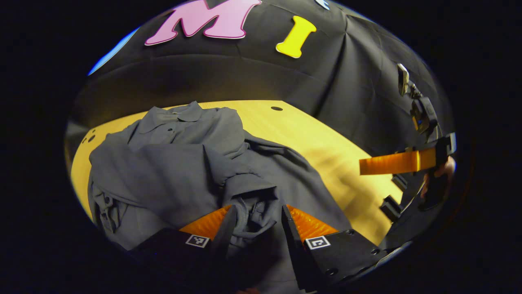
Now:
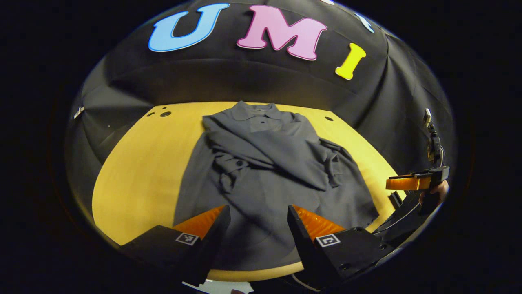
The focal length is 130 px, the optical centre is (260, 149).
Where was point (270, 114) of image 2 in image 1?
[184, 116]
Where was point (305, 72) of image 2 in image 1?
[233, 55]
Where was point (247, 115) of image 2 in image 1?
[154, 124]
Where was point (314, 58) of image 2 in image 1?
[241, 35]
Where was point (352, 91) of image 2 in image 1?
[305, 73]
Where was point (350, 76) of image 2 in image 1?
[297, 54]
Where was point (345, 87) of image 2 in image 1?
[294, 69]
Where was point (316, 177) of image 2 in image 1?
hidden
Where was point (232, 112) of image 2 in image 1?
[140, 123]
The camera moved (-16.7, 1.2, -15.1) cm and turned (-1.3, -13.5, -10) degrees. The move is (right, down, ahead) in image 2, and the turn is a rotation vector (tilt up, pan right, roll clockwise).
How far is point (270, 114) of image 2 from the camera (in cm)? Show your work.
Same point in image 1: (184, 116)
Lens distortion: too large to triangulate
Depth by eye ≈ 54.9 cm
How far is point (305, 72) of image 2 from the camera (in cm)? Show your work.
Same point in image 1: (233, 55)
Lens distortion: too large to triangulate
Depth by eye ≈ 50.7 cm
